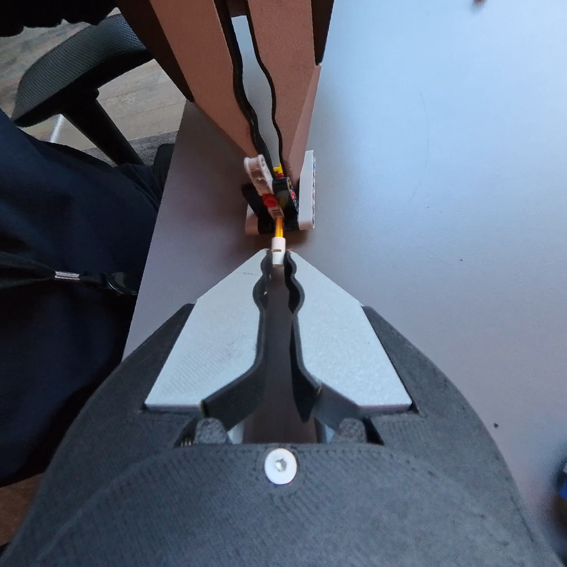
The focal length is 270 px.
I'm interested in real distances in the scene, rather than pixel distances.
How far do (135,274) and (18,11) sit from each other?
25.0 cm

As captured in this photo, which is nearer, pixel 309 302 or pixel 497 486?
pixel 497 486

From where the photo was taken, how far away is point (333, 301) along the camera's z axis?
98 mm

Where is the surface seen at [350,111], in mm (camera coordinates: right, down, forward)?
(42, -110, 173)

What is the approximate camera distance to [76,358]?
0.717 ft

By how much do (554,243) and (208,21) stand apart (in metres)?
0.176

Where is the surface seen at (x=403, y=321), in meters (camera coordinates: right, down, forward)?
(0.058, 0.018, 0.134)

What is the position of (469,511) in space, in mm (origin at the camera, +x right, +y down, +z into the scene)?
(30, 37, 46)

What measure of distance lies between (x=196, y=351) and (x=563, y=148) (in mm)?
186

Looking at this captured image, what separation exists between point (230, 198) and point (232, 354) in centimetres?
13.7

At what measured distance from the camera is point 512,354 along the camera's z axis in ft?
0.386

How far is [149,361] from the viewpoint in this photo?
2.91 inches

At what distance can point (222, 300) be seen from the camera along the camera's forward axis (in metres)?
0.098

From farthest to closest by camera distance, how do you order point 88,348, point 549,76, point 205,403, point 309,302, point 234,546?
point 88,348, point 549,76, point 309,302, point 205,403, point 234,546

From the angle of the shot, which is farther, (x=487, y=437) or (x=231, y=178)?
(x=231, y=178)

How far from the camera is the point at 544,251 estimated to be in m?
0.123

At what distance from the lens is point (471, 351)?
12.2cm

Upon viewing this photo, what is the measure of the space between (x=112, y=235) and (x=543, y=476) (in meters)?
0.322

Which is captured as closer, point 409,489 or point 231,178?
point 409,489

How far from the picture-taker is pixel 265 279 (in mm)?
111

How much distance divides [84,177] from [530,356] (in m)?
0.361

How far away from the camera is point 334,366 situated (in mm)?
74

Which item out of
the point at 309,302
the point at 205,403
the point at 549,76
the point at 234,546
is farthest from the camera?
the point at 549,76
